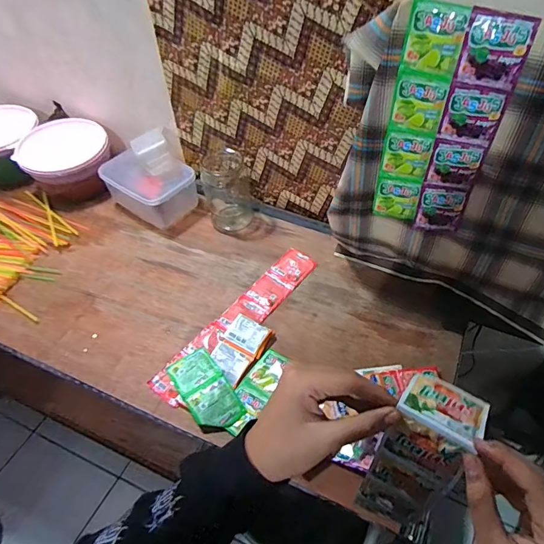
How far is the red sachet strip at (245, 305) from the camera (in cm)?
79.8
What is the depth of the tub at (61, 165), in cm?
99.0
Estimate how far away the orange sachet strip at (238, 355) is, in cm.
74.4
